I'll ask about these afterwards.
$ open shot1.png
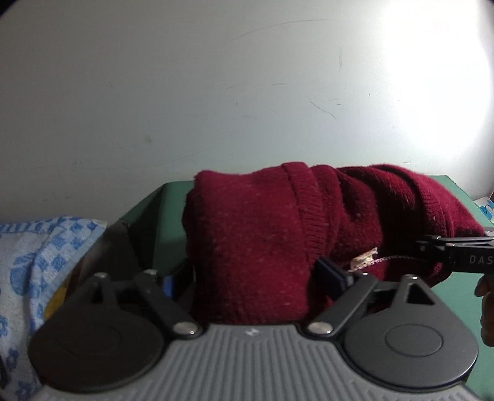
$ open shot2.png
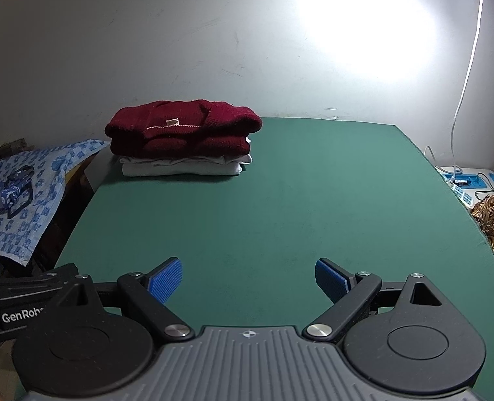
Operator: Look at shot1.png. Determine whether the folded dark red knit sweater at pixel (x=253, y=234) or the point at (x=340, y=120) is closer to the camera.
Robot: the folded dark red knit sweater at pixel (x=253, y=234)
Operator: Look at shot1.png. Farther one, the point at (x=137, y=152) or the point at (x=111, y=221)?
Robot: the point at (x=111, y=221)
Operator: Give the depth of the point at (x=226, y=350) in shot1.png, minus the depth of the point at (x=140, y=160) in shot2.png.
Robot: -37.9 cm
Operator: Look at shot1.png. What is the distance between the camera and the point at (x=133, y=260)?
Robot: 45.9 cm
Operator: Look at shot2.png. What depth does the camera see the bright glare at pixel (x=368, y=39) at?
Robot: 49.7 cm
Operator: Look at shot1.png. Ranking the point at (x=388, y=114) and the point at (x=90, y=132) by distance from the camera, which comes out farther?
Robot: the point at (x=388, y=114)
